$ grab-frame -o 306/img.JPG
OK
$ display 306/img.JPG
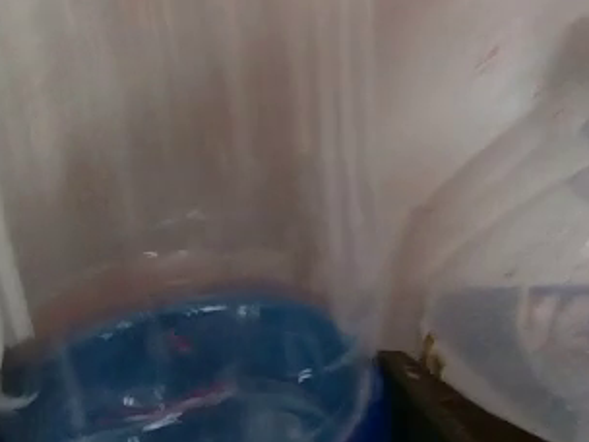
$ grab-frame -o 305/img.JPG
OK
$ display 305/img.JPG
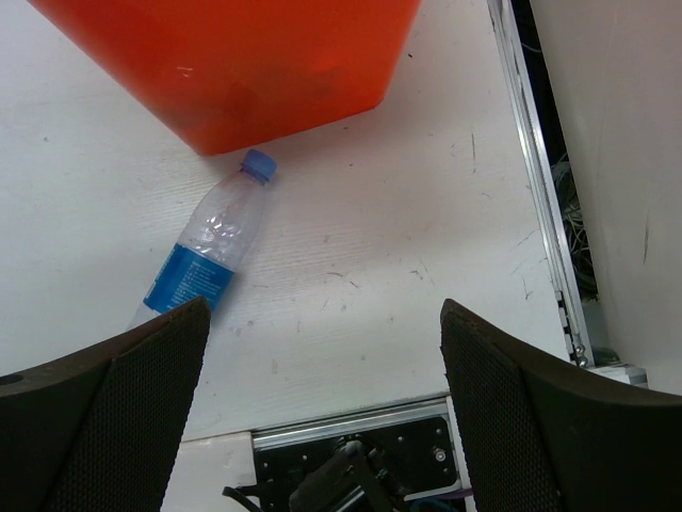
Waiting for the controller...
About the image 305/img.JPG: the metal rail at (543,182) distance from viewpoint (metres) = 0.482
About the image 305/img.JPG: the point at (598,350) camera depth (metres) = 0.477
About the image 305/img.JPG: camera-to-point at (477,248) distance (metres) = 0.455
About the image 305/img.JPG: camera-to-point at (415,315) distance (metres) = 0.446
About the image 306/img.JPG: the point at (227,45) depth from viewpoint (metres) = 0.135
